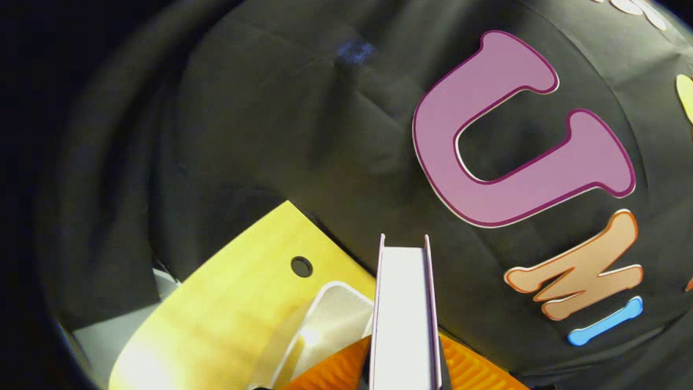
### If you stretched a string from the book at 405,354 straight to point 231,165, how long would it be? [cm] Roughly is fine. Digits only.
48

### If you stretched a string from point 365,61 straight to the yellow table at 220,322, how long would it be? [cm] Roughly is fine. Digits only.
51

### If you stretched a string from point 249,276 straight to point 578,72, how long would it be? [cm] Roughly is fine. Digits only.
64

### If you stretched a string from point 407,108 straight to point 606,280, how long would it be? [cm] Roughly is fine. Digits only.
57

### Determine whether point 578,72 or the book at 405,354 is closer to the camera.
book at 405,354

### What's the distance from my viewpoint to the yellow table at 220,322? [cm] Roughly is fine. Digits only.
34

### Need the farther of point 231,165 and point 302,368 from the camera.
point 231,165

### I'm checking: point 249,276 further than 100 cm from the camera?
No

